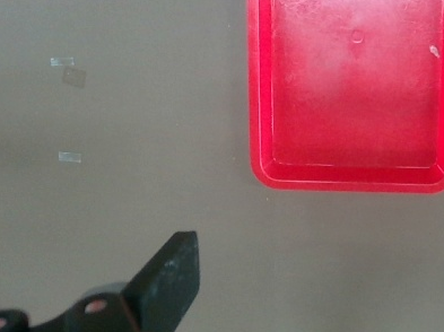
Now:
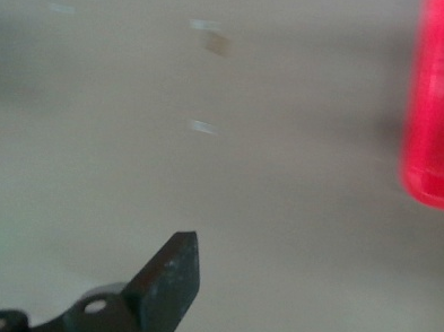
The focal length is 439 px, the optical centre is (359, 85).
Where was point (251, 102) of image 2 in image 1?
[113, 126]
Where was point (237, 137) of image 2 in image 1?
[104, 160]
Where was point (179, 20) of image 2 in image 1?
[35, 61]
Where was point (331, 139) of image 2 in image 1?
[191, 148]
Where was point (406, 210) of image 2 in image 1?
[264, 200]
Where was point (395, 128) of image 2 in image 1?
[244, 128]
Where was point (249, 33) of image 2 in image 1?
[104, 64]
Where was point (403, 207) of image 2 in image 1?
[262, 197]
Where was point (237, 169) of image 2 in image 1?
[108, 192]
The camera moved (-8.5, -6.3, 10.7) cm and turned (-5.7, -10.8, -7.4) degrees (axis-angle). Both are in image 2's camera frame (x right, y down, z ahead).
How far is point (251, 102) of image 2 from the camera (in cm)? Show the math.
Match in image 1: (113, 126)
Lens distortion: small
Corrected for the turn = (113, 126) rotated by (5.7, 10.8, 7.4) degrees = (212, 56)
Parallax in y = 56 - 102 = -46 px
Pixels from centre = 56 - 85 = -29 px
Depth = (focal length * move down - pixels from centre * move ahead) / parallax = (439 * (-6.3) - (-29) * 10.7) / (-46) = (-2765.7 - (-310.3)) / (-46) = -2455.4 / (-46) = 53.4 cm
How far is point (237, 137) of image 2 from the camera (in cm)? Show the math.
Match in image 1: (104, 160)
Lens distortion: small
Corrected for the turn = (104, 160) rotated by (5.7, 10.8, 7.4) degrees = (202, 86)
Parallax in y = 86 - 137 = -51 px
Pixels from centre = 86 - 85 = 1 px
Depth = (focal length * move down - pixels from centre * move ahead) / parallax = (439 * (-6.3) - 1 * 10.7) / (-51) = (-2765.7 - 10.7) / (-51) = -2776.4 / (-51) = 54.4 cm
